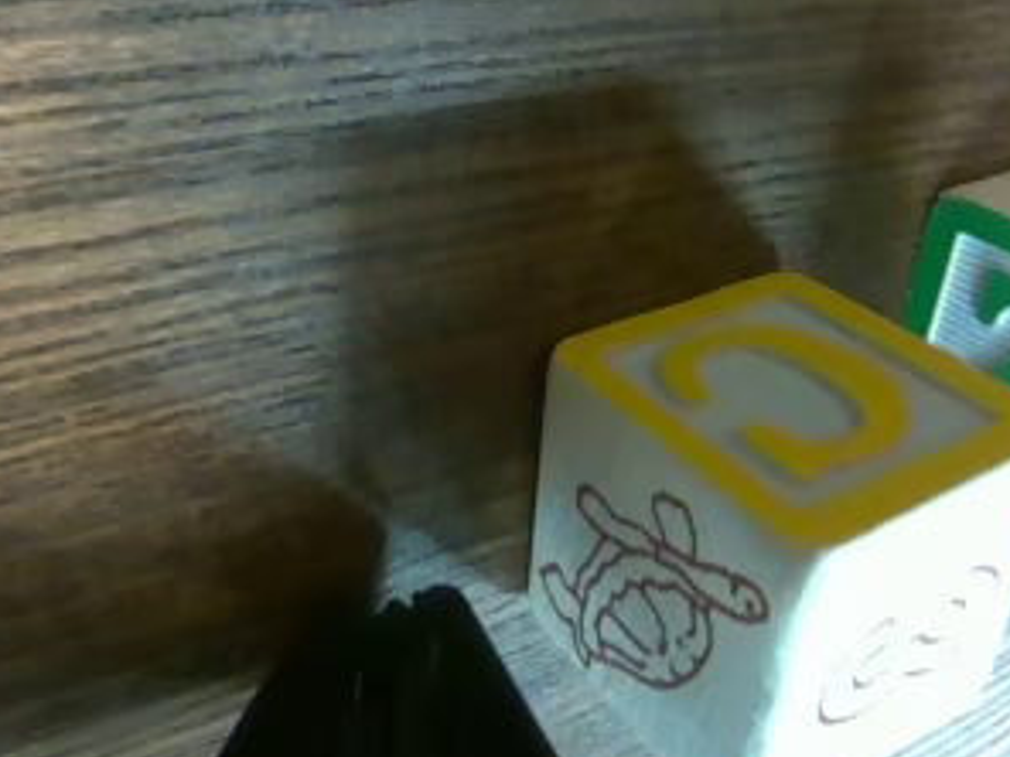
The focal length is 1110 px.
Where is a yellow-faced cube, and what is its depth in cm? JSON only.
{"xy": [796, 475], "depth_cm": 8.0}
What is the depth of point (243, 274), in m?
0.078
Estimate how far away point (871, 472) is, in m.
0.080
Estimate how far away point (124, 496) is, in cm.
8.1
